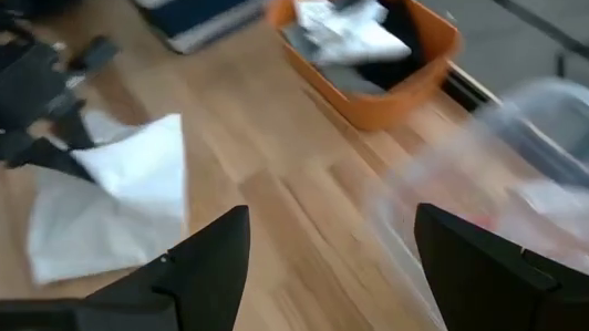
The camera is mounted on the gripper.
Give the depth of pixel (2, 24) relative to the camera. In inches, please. 22.5 inches
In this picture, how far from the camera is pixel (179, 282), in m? 0.062 metres
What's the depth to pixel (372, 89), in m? 0.396 metres
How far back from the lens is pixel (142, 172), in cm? 34.0 centimetres
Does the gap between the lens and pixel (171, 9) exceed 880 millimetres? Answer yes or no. no
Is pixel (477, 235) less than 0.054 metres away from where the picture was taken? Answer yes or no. no
